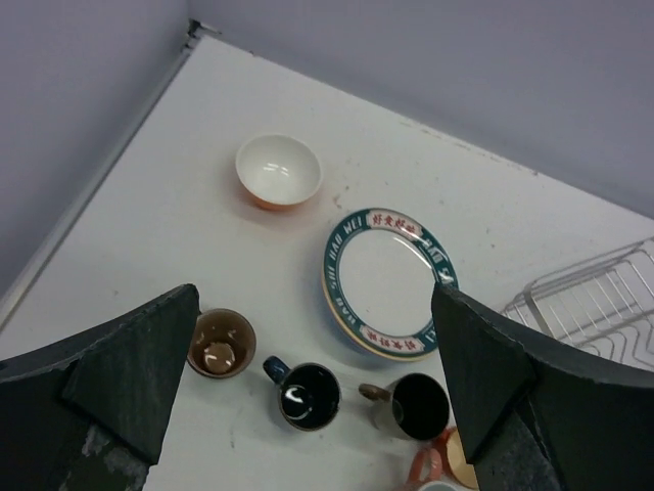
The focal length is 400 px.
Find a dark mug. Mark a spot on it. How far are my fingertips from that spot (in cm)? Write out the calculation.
Where the fingertips would meet: at (311, 314), depth ≈ 14.8 cm
Dark mug: at (412, 408), depth ≈ 42.6 cm
Forward = object depth - fingertip depth = 42.6 - 14.8 = 27.8 cm
Right of the fingertips ≈ 9.3 cm
Down from the fingertips ≈ 14.7 cm
Straight-line distance = sqrt(forward^2 + right^2 + down^2) = sqrt(27.8^2 + 9.3^2 + 14.7^2) = 32.8 cm
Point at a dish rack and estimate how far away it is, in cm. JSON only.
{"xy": [594, 304], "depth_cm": 63.9}
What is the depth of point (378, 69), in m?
0.686
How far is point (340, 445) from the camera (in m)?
0.446
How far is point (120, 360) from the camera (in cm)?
9.7
